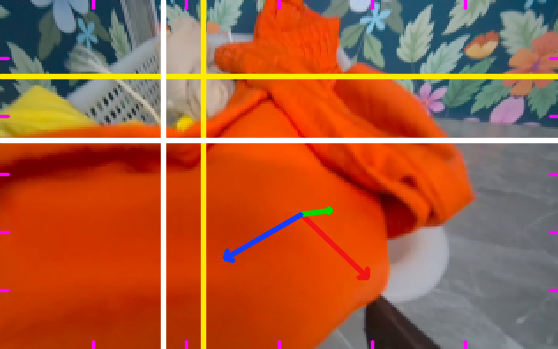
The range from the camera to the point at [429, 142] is 119 mm.
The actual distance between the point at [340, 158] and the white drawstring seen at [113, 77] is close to 251 mm.
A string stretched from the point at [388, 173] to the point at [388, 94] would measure 62 mm.
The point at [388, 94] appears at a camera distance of 145 mm.
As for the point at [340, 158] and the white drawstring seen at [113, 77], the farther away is the white drawstring seen at [113, 77].
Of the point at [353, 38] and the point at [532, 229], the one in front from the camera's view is the point at [532, 229].
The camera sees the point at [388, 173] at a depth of 102 mm.
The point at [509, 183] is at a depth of 331 mm.
